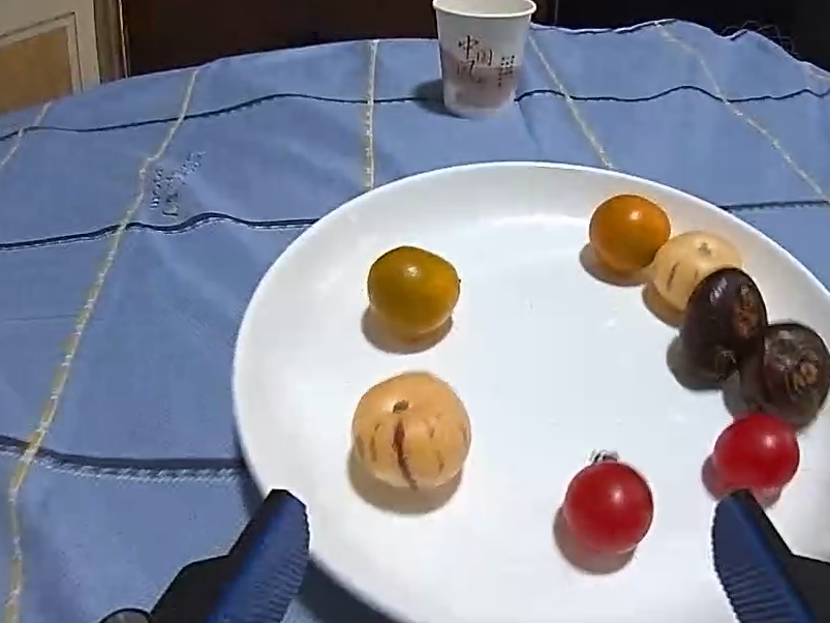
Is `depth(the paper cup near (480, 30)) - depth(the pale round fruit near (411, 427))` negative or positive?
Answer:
positive
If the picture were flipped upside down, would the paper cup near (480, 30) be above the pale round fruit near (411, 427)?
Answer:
no
